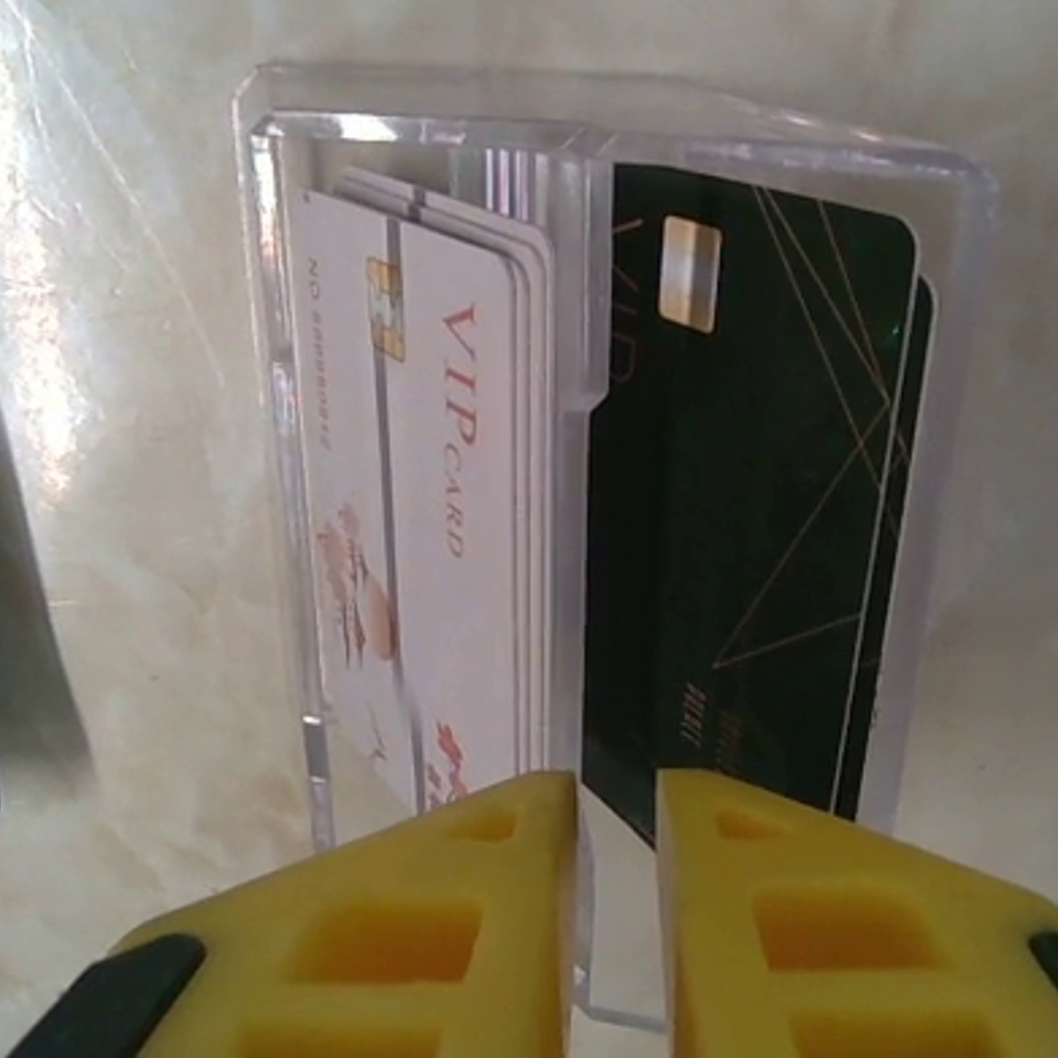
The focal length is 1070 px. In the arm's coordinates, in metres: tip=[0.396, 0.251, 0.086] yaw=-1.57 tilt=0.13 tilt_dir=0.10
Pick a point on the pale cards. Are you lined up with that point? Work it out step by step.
Pale cards: at (423, 491)
Where the gripper would land: (620, 492)
Gap right in the picture: about -0.023 m
Gap up in the picture: about 0.015 m
Picture right, in the arm's axes = (cos(yaw), sin(yaw)) = (cos(-1.57), sin(-1.57)) = (0.001, -1.000)
Picture up, in the arm's axes = (-sin(yaw), cos(yaw)) = (1.000, 0.001)
Move = gap right * picture right + gap up * picture up = -0.023 * (0.001, -1.000) + 0.015 * (1.000, 0.001) = (0.015, 0.023) m
Goal = tip + move = (0.396, 0.251) + (0.015, 0.023) = (0.411, 0.274) m
Length of the move = sqrt(0.015^2 + 0.023^2) = 0.027 m
Lined up (within 0.02 m)? 0.027 >= 0.02, so no
